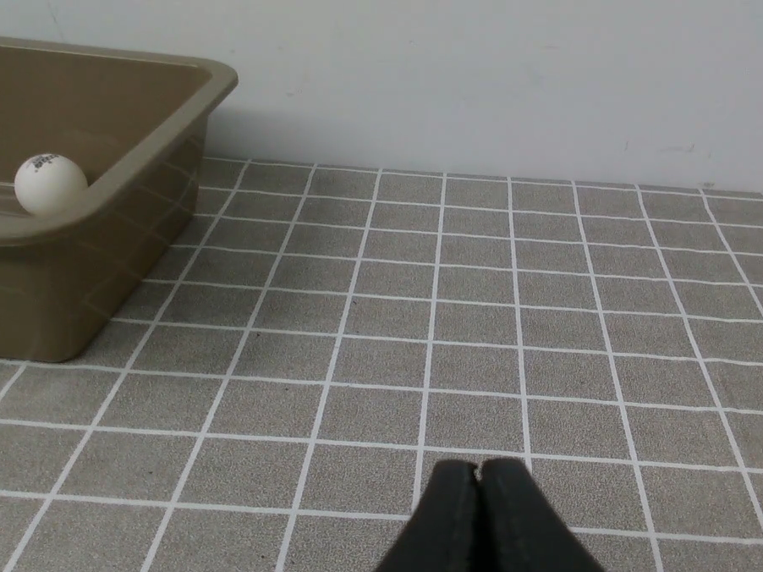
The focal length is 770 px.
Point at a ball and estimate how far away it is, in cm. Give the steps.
Location: (49, 180)
Edges: (22, 207), (71, 160)
Size in the image = √((71 - 22)² + (207 - 160)²) = 68 px
True size ≈ 4.0 cm
Distance from the camera = focal length × true size / size in the image = 770 × 4.0 / 68 = 45.3 cm
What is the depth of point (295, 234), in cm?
49.5
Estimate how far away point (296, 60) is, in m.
0.538
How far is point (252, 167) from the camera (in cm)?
57.3
